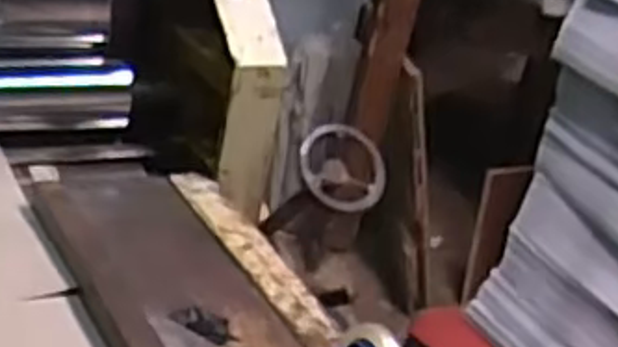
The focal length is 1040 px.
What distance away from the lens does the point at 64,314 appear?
1.05 meters

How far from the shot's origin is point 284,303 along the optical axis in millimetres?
1179

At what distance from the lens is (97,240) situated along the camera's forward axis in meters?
1.19

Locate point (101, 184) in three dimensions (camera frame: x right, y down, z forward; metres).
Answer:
(-0.284, 0.015, 1.409)

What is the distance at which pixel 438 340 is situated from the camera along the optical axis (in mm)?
2508

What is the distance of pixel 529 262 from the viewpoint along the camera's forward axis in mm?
2500

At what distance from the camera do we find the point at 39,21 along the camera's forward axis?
59.88 inches

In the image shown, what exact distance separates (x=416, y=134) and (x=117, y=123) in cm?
125.6

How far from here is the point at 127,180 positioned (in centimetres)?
141.6

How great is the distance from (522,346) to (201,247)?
1450mm

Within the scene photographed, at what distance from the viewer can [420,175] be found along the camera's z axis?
2.71 metres

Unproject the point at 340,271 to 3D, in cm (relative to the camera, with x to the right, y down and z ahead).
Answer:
(8.2, 26.5, 283.9)

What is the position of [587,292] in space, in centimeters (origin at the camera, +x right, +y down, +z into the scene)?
(59.2, 25.8, 234.9)

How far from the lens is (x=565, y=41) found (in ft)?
7.60

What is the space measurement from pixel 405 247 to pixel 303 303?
1599mm
